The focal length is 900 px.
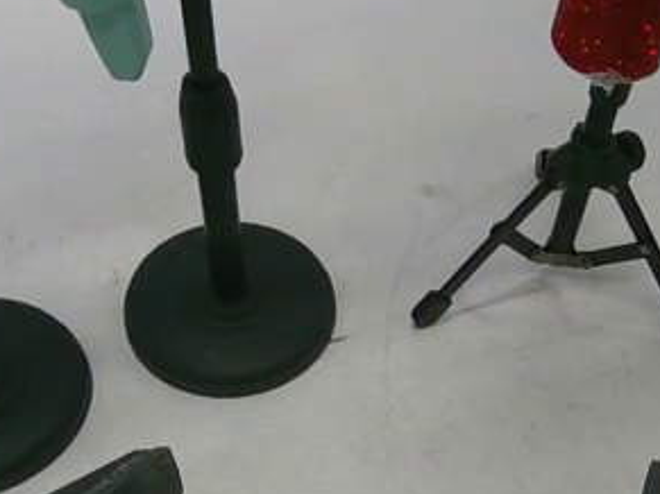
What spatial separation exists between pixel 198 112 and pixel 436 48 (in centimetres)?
31.2

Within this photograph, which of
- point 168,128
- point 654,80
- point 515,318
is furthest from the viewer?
point 654,80

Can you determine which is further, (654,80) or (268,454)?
(654,80)

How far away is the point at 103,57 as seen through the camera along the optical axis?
1.185 ft

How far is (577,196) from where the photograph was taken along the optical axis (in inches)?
17.99

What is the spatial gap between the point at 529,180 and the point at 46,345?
0.984ft

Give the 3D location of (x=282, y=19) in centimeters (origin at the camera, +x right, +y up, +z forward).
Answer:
(-3.1, 15.9, 66.8)

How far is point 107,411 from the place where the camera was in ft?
1.46

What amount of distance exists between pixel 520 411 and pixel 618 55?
0.21 m

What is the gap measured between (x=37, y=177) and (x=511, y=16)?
1.166 ft

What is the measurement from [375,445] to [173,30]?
0.35 meters

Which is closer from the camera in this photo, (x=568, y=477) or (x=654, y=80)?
(x=568, y=477)

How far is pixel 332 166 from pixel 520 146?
4.86 inches

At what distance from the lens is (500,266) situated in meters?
0.51

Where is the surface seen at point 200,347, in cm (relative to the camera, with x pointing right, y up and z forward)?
(-6.4, -5.1, 45.3)

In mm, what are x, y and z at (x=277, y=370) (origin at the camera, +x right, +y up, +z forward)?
(-26, -62, 451)

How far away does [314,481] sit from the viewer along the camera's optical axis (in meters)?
0.42

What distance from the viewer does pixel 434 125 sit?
23.40 inches

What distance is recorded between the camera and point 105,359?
18.37 inches

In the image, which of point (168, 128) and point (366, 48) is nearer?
point (168, 128)

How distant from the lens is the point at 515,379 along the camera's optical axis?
459mm

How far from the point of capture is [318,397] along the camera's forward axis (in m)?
0.45

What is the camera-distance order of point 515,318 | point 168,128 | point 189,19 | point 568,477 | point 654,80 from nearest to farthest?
point 189,19 < point 568,477 < point 515,318 < point 168,128 < point 654,80
